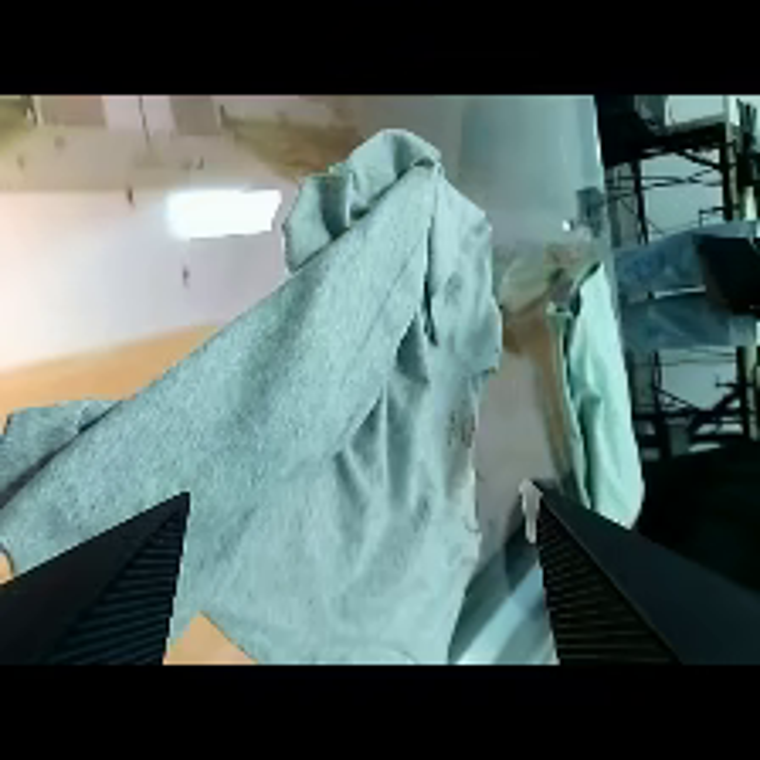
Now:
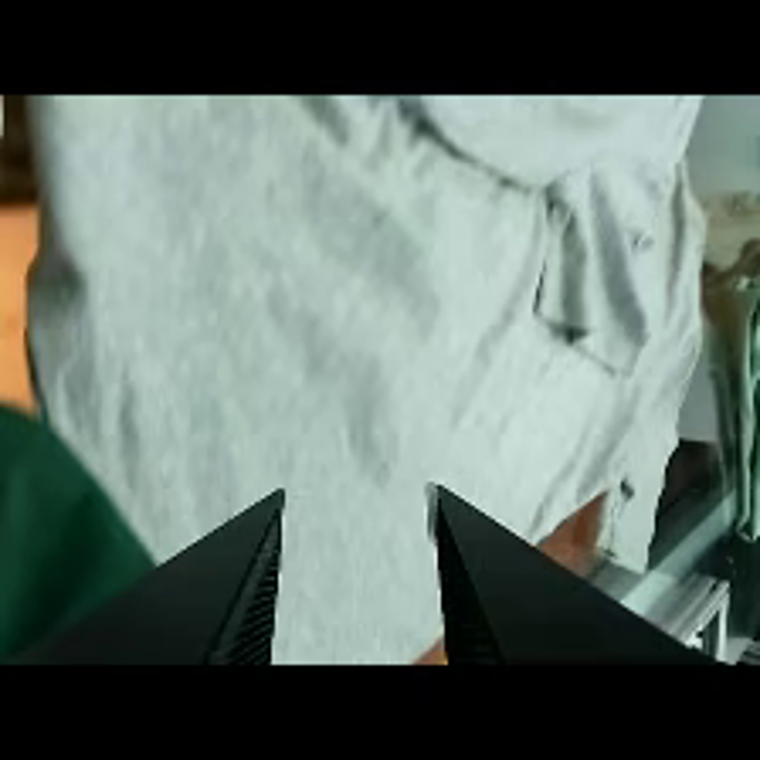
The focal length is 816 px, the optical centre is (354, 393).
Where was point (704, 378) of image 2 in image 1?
[526, 403]
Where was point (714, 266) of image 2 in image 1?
[518, 291]
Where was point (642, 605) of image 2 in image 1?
[498, 644]
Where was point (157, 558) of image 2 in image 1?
out of view
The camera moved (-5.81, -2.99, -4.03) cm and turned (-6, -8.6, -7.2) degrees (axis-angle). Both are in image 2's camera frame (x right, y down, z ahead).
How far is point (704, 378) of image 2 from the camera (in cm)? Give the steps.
In image 1: (526, 403)
Lens distortion: small
Without the rotation = (526, 403) rotated by (6, 8.6, 7.2) degrees = (662, 346)
Parallax in x = 662 - 704 = -42 px
Pixels from centre = 662 - 354 = 308 px
Depth = (focal length · move right - pixels from centre · move ahead) / parallax = (816 · (-5.81) - 308 · (-4.03)) / (-42) = (-4740.96 - (-1241.24)) / (-42) = -3499.72 / (-42) = 83.3 cm
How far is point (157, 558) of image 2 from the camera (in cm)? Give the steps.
In image 1: out of view, so can't triangulate
Estimated depth ≈ 32.4 cm
